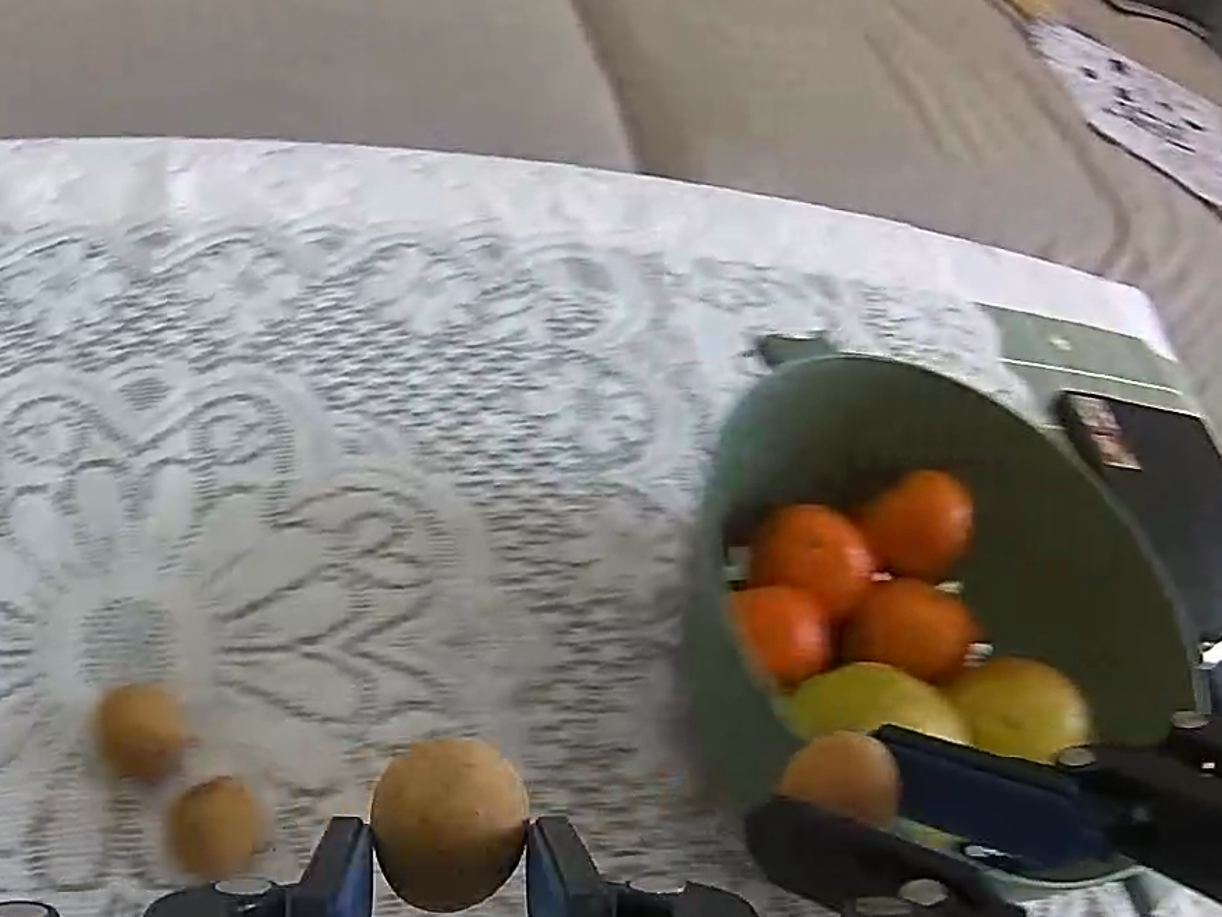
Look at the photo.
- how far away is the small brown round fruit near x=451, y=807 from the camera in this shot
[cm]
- about 14.6 cm
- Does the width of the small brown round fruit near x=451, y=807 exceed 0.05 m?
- no
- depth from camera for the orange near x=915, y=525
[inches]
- about 13.6 in
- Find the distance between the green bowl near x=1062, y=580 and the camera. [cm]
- about 34.9 cm
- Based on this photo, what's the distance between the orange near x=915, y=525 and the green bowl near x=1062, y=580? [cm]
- about 7.1 cm
